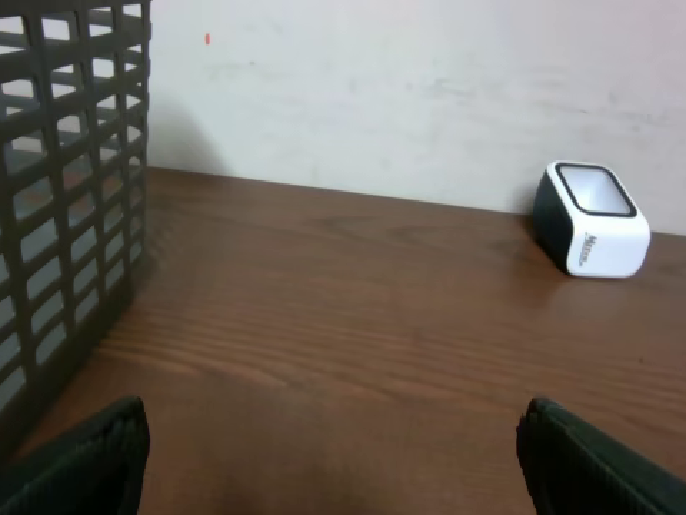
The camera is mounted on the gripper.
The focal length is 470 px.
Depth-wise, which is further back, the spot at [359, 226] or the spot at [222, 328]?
spot at [359, 226]
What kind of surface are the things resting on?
A brown wood-grain tabletop.
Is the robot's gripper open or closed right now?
The gripper is open, with its two fingers spread apart.
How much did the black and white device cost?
The photo can't tell me its price.
